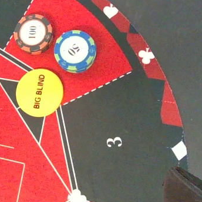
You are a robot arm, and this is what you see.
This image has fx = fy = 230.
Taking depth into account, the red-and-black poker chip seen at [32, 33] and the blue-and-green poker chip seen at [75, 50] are 1.9 inches apart.
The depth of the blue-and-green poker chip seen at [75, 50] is 8.6 inches.
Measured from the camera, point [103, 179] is 8.5 inches away.
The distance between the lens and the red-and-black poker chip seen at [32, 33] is 8.9 inches.
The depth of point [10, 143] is 8.7 inches.
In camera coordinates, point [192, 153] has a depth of 8.7 inches.
